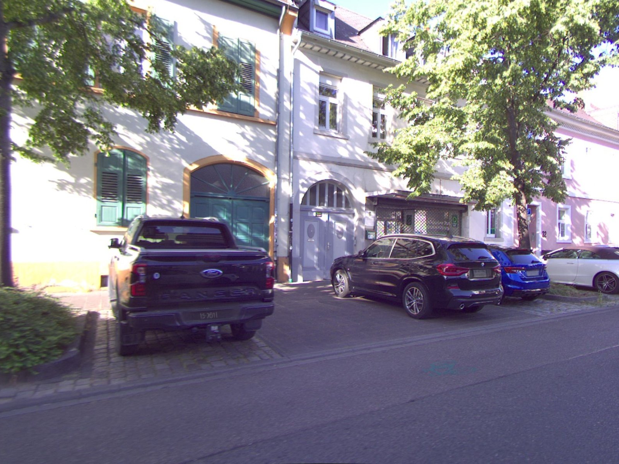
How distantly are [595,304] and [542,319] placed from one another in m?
2.67

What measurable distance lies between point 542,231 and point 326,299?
1681cm

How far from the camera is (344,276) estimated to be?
988 centimetres

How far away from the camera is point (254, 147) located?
1255 cm

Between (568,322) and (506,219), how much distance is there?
12.9 m

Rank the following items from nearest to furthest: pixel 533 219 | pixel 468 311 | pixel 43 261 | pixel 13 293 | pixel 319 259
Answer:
pixel 13 293, pixel 468 311, pixel 43 261, pixel 319 259, pixel 533 219

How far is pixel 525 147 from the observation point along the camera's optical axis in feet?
34.2

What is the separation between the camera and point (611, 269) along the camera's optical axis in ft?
36.3

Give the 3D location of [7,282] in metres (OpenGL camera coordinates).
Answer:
(-4.40, -0.71, -5.79)

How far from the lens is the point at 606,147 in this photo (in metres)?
23.9

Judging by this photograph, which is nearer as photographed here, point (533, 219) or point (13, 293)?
point (13, 293)

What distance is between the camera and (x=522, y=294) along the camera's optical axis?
397 inches

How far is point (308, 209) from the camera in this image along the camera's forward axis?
45.3ft

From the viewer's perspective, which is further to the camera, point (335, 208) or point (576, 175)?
point (576, 175)

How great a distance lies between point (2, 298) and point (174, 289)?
228 centimetres

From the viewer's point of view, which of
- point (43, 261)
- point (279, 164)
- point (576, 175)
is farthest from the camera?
point (576, 175)

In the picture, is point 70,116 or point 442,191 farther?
point 442,191

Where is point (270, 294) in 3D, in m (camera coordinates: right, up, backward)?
(-0.51, -0.79, -5.05)

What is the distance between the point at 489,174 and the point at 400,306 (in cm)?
461

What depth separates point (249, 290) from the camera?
5.01m

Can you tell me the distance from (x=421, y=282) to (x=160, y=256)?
16.5ft

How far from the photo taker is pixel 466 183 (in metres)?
9.69

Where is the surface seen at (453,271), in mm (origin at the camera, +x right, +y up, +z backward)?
(2751, -718, -7137)
